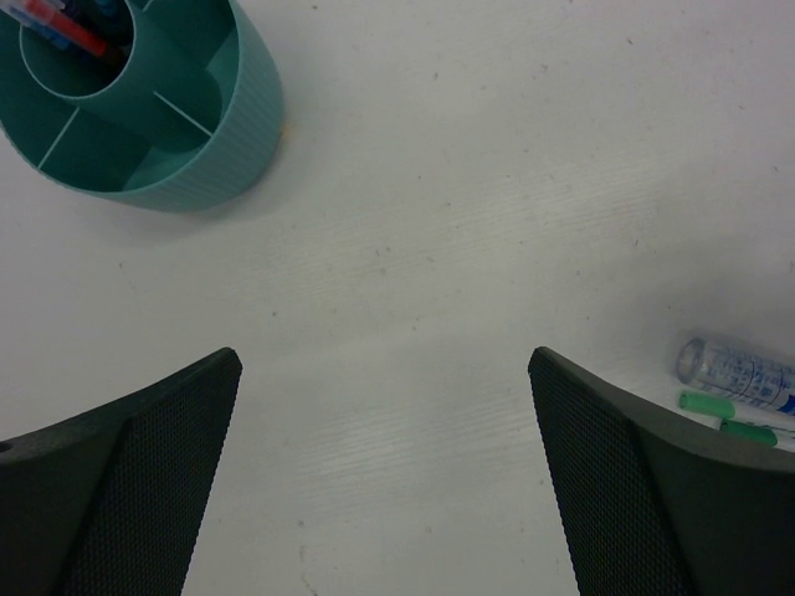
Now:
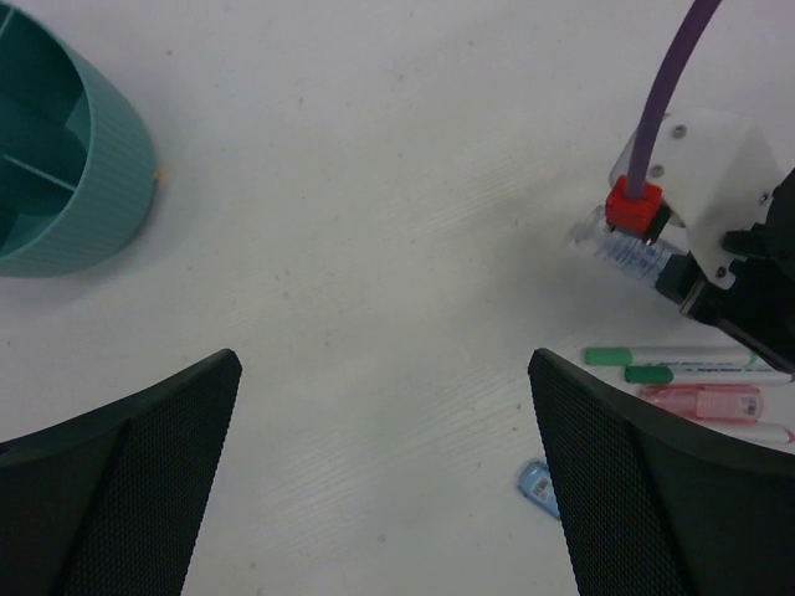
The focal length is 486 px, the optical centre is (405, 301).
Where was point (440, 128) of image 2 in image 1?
[575, 128]
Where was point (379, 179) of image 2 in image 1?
[500, 171]
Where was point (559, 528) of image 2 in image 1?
hidden
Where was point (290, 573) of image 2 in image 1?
[334, 540]
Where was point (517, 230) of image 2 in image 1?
[636, 251]
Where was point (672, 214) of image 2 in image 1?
moved
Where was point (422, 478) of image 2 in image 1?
[481, 482]
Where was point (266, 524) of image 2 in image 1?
[320, 489]
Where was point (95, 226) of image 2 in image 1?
[220, 172]
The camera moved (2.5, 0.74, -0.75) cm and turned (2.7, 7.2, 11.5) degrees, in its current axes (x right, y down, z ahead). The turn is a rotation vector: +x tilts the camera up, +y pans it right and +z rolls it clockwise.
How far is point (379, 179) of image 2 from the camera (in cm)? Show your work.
Same point in image 1: (500, 171)
Lens distortion: small
Corrected for the turn = (500, 171) rotated by (-2.7, -7.2, -11.5) degrees = (413, 187)
Disparity in x = 413 - 379 = 34 px
Pixels from centre = 413 - 405 = 8 px
Depth = (focal length × move right - pixels from centre × move ahead) / disparity = (486 × 2.5 - 8 × (-0.75)) / 34 = (1215 - (-6)) / 34 = 1221 / 34 = 35.9 cm
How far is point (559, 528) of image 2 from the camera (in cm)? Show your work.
Same point in image 1: hidden, so can't triangulate
Depth ≈ 34.7 cm
